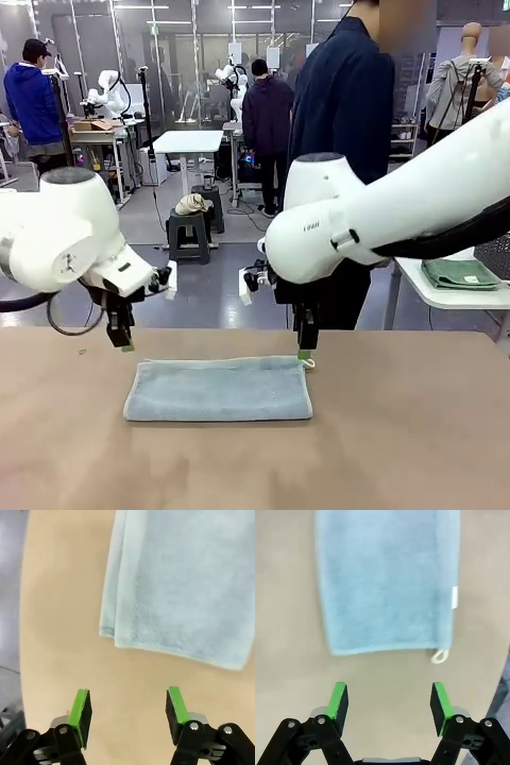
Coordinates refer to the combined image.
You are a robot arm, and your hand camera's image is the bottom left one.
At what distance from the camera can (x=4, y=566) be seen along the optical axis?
1.34 metres

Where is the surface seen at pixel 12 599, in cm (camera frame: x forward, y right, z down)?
(139.2, -82.4, -27.4)

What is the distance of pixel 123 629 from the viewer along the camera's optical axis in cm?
26.1

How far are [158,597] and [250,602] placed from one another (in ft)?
0.35

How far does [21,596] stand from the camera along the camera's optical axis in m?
0.29

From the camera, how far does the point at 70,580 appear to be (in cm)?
26.3

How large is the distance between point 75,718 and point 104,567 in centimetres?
18.4

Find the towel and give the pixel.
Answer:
[195, 577]

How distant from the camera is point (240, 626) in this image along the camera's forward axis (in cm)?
22.2

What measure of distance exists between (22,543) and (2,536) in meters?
0.24

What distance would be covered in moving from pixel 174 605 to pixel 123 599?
6.0 centimetres

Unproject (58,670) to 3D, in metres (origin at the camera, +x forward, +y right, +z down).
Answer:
(0.309, -0.103, 0.048)

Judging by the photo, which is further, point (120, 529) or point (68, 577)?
point (68, 577)

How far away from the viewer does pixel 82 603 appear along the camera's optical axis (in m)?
0.27

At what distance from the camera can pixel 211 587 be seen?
21.9 centimetres

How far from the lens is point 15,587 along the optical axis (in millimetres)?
1358

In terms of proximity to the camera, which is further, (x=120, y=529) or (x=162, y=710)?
(x=162, y=710)

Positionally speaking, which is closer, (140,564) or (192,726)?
(192,726)
